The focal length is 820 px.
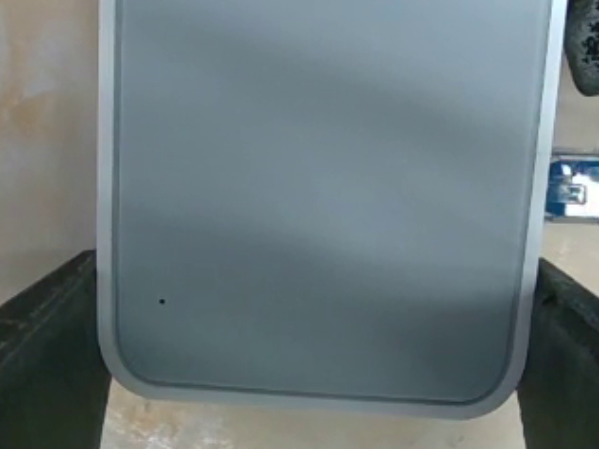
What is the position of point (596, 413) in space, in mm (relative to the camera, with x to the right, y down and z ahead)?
(37, 24, 103)

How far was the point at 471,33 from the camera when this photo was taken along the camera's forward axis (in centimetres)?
12.0

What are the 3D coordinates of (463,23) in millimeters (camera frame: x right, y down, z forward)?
(24, -30, 120)

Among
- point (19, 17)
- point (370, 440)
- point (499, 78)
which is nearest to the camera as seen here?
point (499, 78)

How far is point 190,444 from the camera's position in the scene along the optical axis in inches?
6.47

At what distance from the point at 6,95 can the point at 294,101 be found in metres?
0.06

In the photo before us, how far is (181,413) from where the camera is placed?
0.16 m

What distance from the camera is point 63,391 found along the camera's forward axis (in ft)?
0.39

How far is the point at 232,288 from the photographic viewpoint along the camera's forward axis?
5.16 inches

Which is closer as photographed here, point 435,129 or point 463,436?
point 435,129

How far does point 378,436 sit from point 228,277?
5.6cm

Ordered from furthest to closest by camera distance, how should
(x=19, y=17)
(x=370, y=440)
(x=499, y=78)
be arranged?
(x=370, y=440) > (x=19, y=17) > (x=499, y=78)

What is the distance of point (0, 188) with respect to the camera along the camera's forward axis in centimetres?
14.9

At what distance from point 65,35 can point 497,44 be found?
75 mm

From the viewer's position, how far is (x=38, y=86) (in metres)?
0.14

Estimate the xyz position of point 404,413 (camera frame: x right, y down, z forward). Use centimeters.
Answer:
(1.7, 3.1, 13.6)

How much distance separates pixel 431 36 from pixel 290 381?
0.06m

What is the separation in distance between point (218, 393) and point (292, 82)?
0.05m

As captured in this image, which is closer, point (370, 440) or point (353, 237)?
point (353, 237)

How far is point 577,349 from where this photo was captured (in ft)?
0.36

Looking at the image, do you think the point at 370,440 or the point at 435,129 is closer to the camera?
the point at 435,129

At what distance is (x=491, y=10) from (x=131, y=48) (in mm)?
54

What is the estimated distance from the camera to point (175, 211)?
12.8 cm
